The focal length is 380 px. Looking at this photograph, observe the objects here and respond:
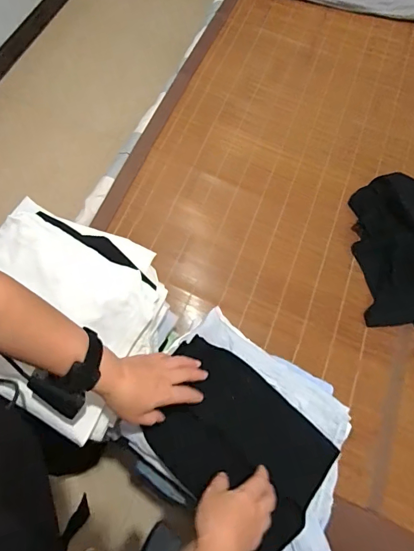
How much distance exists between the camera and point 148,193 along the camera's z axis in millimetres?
939

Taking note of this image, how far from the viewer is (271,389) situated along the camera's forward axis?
0.64m

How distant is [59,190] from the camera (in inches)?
59.99

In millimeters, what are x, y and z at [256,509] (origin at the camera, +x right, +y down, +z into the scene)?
(54, 268, 520)

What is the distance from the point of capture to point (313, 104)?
3.574 feet

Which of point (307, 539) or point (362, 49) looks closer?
point (307, 539)

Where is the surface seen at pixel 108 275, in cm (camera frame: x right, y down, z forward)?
(-15.0, -0.4, 57.4)

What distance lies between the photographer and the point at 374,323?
3.050ft

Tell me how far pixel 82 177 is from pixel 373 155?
3.612 ft

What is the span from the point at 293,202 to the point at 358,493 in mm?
612

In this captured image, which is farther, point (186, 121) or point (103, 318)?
point (186, 121)

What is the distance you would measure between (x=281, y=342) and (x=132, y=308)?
0.43 m

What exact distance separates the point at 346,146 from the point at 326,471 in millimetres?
800

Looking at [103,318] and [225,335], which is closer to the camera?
[103,318]

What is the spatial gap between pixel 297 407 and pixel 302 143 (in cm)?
70.9

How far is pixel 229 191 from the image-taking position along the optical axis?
973 millimetres

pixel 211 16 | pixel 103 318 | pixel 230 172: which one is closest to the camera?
pixel 103 318

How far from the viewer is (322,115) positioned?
3.547ft

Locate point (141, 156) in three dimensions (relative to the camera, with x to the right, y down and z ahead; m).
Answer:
(-0.172, -0.315, 0.952)

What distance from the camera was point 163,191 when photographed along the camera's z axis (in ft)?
3.12

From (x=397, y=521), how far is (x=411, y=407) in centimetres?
20.1

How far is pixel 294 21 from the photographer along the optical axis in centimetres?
115.6

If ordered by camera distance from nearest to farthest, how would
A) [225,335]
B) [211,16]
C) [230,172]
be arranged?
[225,335]
[230,172]
[211,16]
